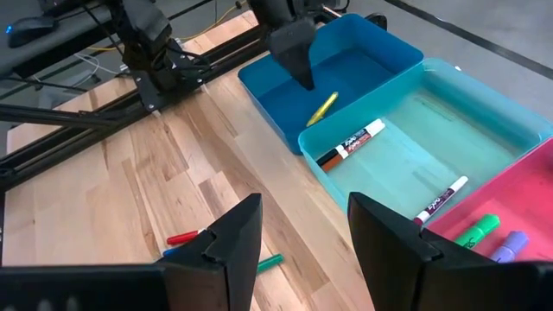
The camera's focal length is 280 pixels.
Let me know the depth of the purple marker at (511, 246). 30.3 cm
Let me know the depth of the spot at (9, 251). 44.0 cm
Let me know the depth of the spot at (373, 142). 43.1 cm
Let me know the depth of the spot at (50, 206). 47.6 cm
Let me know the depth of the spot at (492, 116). 38.2 cm
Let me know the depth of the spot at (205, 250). 6.3 cm
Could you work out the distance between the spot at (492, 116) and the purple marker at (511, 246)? 17.8 cm
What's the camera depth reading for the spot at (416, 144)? 41.4 cm
